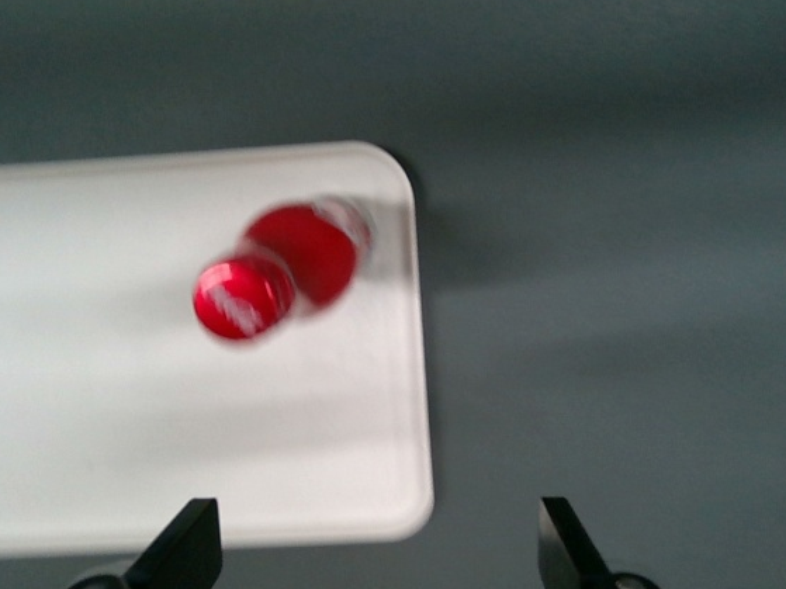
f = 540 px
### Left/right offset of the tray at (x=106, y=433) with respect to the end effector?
20.0 centimeters to the left.

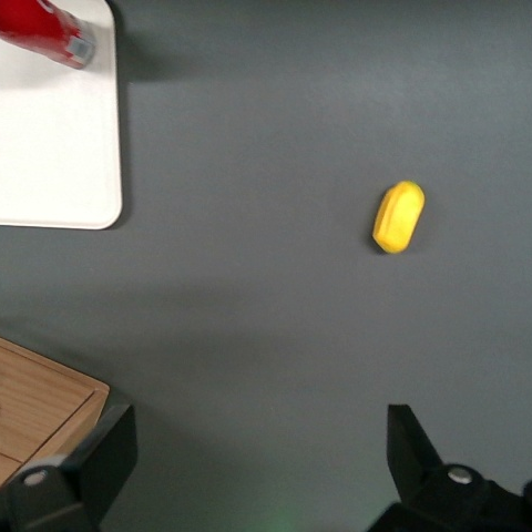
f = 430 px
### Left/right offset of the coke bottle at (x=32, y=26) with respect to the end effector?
21.6 centimeters to the left.

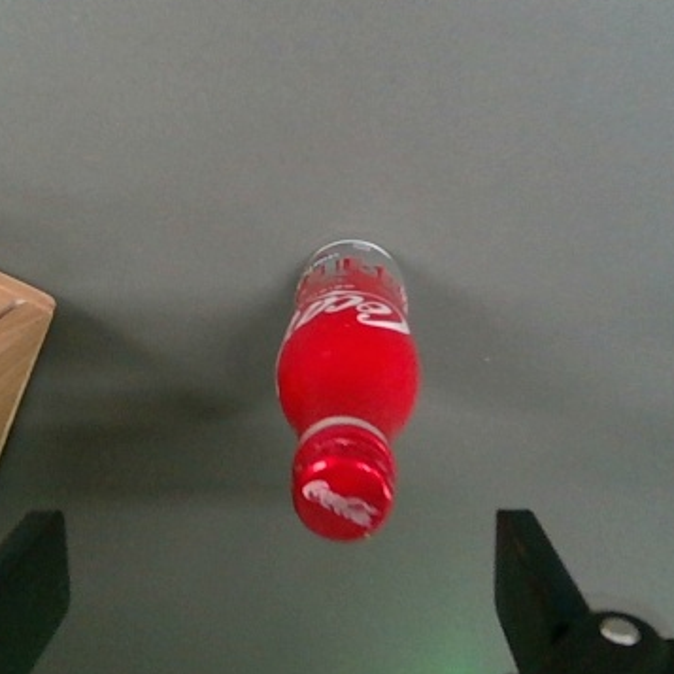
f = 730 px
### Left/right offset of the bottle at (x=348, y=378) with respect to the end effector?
1.9 centimeters to the right.

